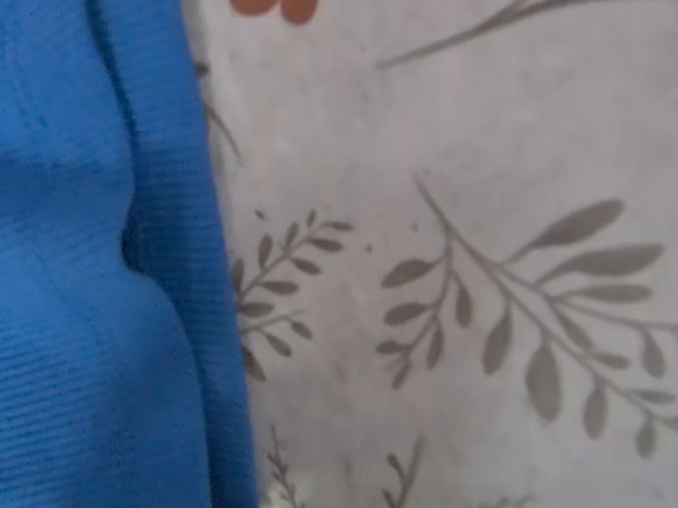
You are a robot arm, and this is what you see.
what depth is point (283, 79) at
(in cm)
9.2 cm
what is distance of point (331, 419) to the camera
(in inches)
4.1 in
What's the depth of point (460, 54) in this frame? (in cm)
9.2 cm
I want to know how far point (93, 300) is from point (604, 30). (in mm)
82 mm
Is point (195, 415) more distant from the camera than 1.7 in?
Yes
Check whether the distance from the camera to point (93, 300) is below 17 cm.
Yes
